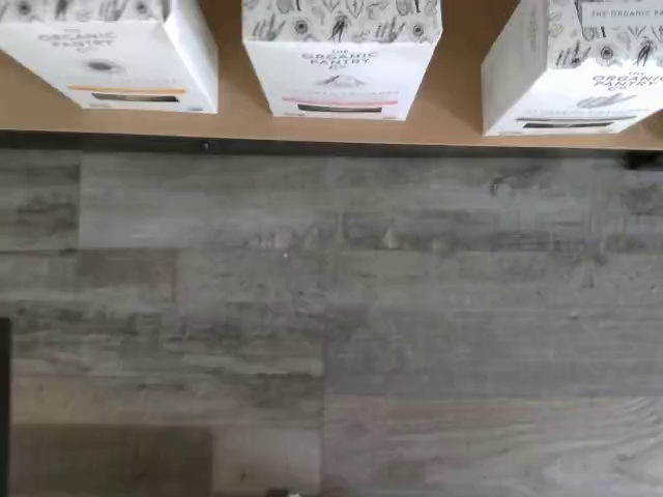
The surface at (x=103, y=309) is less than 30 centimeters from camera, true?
No.
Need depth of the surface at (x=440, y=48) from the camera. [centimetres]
~56.5 centimeters.
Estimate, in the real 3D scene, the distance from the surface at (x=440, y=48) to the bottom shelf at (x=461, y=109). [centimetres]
~5.8 centimeters.
